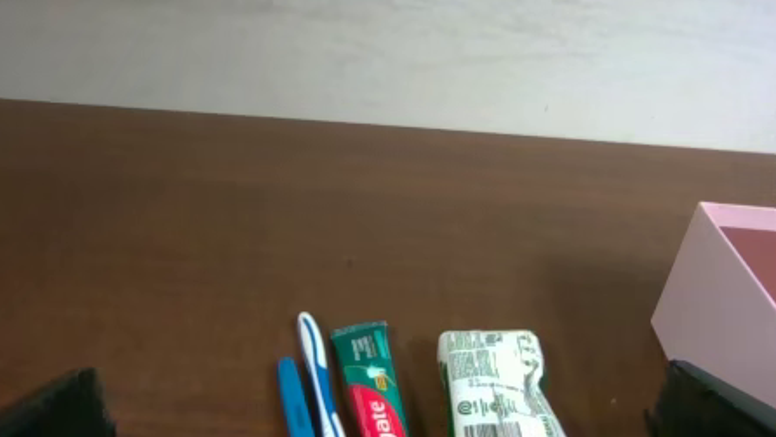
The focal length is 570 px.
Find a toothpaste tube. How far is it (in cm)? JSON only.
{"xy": [359, 340], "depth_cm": 32.8}
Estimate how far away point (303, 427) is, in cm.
27.3
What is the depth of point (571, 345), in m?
0.349
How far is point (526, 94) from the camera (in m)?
0.610
